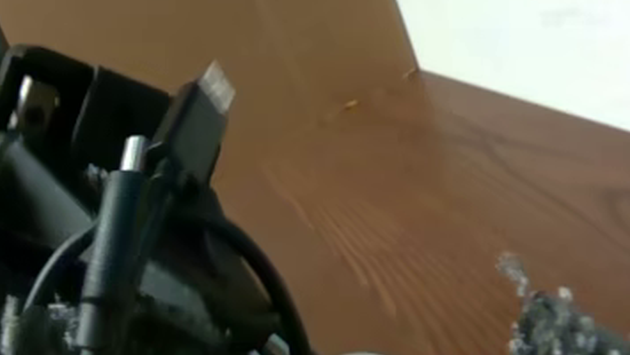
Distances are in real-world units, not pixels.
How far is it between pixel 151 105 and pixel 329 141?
0.784m

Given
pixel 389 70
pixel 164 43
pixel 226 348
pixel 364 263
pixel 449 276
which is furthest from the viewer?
pixel 389 70

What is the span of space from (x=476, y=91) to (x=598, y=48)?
0.266 meters

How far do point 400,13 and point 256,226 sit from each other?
478mm

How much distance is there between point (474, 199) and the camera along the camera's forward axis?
0.678m

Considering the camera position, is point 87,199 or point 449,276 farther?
point 449,276

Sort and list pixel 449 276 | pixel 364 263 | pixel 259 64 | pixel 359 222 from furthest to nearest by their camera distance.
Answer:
pixel 259 64, pixel 359 222, pixel 364 263, pixel 449 276

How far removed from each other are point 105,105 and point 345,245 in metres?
0.549

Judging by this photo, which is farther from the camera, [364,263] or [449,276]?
[364,263]

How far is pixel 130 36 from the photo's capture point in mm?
875

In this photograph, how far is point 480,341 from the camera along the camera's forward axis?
510mm

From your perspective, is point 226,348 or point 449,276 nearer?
point 226,348

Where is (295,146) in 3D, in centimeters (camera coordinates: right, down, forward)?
(-3.5, -5.4, 98.9)

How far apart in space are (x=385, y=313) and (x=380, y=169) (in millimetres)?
279

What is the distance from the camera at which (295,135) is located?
102.7 cm

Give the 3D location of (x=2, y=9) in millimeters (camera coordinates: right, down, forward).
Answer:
(-458, -246, 800)

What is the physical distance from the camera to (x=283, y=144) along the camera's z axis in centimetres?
101.6

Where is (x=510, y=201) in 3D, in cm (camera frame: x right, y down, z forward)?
(21.4, 2.5, 65.1)

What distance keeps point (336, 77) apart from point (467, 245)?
1.596ft

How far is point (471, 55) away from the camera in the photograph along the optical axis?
891mm

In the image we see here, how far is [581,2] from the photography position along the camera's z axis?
63.6 cm

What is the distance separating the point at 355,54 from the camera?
1.018 meters

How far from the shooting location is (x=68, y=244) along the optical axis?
12.8 cm
